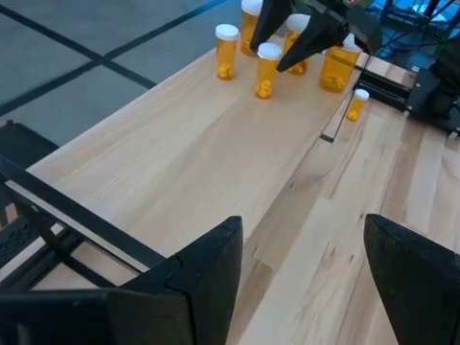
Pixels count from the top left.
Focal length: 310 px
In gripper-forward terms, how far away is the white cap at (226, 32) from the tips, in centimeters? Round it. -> Projected onto the approach axis, the distance from the fingertips to the white cap at (226, 32) comes to 29 cm.
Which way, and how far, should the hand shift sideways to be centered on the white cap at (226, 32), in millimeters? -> The horizontal offset in the image from the tool tip to the white cap at (226, 32) is 67 mm left.
